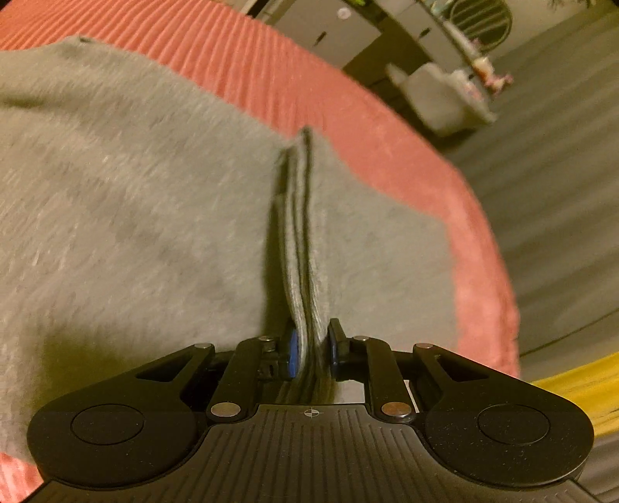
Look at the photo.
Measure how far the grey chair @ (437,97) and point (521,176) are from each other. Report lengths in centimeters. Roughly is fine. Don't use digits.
Sixty-one centimetres.

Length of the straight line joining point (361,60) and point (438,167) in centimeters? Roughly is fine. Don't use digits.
One hundred nine centimetres.

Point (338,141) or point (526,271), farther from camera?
Point (526,271).

